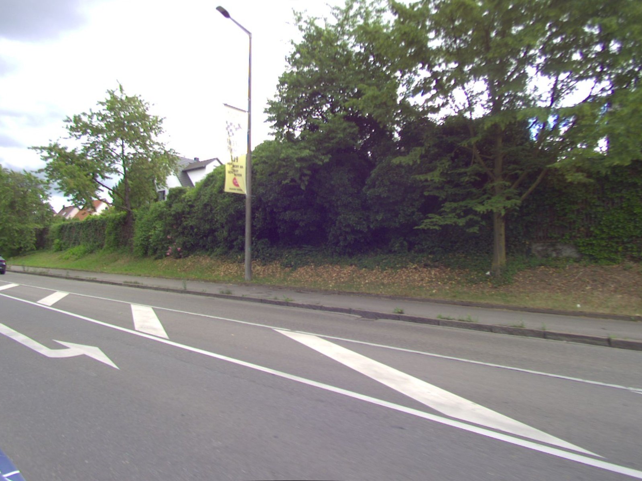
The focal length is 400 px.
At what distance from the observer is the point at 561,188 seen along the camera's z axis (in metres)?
13.5

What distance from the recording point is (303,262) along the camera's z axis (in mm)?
17944

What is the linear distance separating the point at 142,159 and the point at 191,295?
55.0 ft

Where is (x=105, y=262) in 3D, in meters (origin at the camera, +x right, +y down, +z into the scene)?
(-16.07, 1.58, 28.92)

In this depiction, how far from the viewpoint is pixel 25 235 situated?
134 ft

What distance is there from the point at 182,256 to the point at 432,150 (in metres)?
15.5

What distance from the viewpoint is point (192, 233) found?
22.9 metres

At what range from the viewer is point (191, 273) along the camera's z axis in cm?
2017

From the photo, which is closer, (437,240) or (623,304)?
(623,304)

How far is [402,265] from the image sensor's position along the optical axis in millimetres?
15312

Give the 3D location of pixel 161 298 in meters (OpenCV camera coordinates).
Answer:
(-5.32, 1.88, 13.03)

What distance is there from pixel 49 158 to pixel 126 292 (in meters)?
16.3

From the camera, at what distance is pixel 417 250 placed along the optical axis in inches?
625

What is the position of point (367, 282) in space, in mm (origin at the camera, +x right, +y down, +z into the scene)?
(1688, 1498, 14855)

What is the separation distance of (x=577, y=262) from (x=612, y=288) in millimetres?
1924

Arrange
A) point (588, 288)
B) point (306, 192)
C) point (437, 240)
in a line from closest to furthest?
point (588, 288) → point (437, 240) → point (306, 192)

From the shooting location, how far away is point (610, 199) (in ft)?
41.9

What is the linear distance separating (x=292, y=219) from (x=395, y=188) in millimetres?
4938

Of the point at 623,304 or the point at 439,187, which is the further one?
the point at 439,187

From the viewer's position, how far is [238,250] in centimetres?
2010

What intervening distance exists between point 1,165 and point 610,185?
54992 mm

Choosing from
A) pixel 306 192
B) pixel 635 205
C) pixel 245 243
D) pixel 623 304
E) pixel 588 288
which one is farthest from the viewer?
pixel 245 243
